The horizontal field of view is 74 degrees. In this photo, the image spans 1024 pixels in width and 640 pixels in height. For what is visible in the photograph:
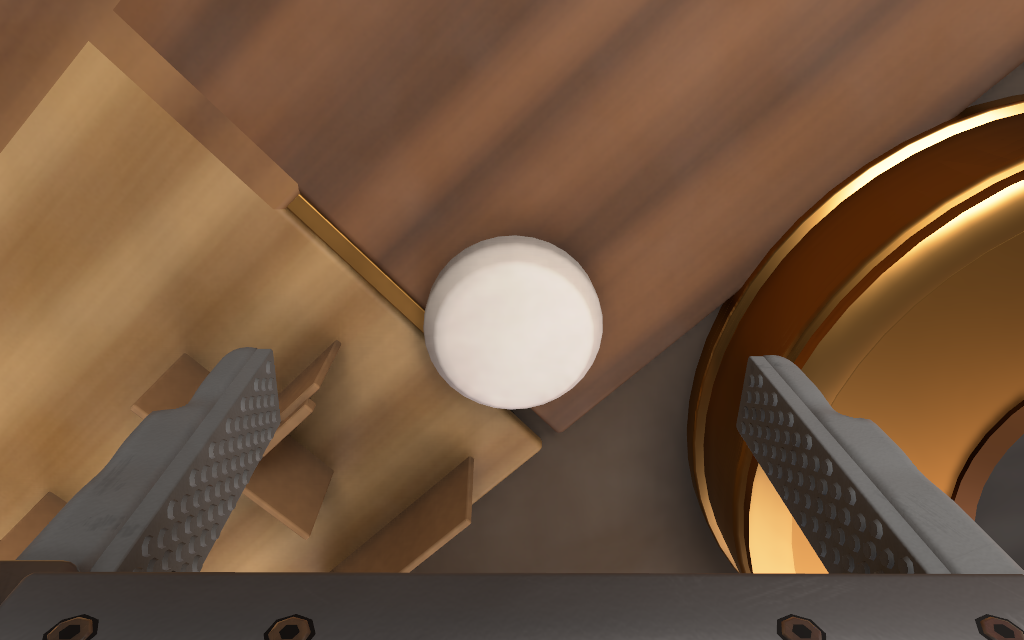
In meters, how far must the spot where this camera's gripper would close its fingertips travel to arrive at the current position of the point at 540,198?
0.112

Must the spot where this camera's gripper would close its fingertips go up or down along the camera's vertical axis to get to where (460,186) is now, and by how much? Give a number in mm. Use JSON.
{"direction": "up", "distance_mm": 66}

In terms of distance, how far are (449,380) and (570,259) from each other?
0.216 ft

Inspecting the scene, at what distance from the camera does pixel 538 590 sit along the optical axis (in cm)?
7.2

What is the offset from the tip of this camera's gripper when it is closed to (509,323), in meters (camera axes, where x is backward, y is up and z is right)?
(-0.089, 0.015, -0.001)

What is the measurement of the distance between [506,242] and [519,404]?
64 millimetres

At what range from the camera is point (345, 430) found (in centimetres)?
29.2

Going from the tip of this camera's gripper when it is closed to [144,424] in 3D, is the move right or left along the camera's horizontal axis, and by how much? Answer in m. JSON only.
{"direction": "left", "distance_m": 0.067}

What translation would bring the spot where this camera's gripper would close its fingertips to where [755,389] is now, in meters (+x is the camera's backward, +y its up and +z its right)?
(0.006, 0.000, 0.056)

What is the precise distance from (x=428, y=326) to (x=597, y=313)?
0.064m

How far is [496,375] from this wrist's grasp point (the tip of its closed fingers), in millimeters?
97

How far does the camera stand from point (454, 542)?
325mm

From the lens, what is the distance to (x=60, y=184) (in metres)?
0.249

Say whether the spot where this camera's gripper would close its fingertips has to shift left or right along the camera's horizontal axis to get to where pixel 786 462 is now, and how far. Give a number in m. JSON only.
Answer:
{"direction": "right", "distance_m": 0.056}

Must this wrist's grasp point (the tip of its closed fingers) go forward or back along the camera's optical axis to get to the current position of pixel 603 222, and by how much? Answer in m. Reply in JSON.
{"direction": "forward", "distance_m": 0.097}

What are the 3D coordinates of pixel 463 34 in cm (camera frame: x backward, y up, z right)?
(-23.4, 9.8, -1.7)

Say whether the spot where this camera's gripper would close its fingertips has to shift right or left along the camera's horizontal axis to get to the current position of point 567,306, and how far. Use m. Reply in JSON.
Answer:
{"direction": "right", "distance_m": 0.020}

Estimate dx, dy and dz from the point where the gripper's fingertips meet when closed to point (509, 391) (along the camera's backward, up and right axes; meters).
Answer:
(-0.100, -0.011, -0.001)

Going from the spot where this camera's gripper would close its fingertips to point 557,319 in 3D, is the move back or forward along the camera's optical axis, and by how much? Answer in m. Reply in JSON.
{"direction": "forward", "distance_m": 0.089}

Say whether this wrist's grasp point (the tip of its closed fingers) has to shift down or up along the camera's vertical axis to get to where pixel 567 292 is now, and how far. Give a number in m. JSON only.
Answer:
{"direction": "up", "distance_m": 0.027}
